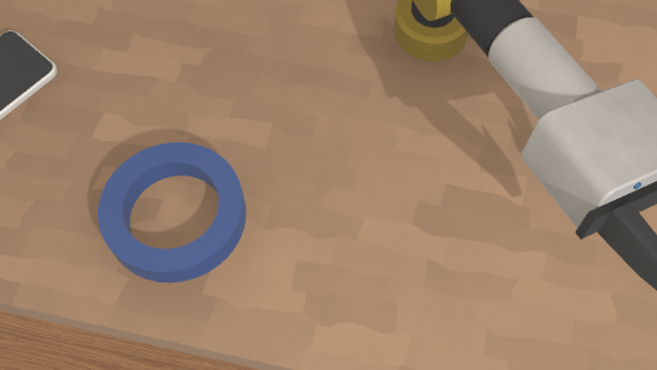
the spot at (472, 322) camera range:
637 millimeters.
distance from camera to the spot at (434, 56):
736 millimeters.
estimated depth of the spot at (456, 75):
740 millimeters.
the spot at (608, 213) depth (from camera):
453 millimeters.
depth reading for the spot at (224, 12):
780 millimeters.
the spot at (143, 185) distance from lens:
692 millimeters.
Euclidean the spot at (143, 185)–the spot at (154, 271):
86 millimeters.
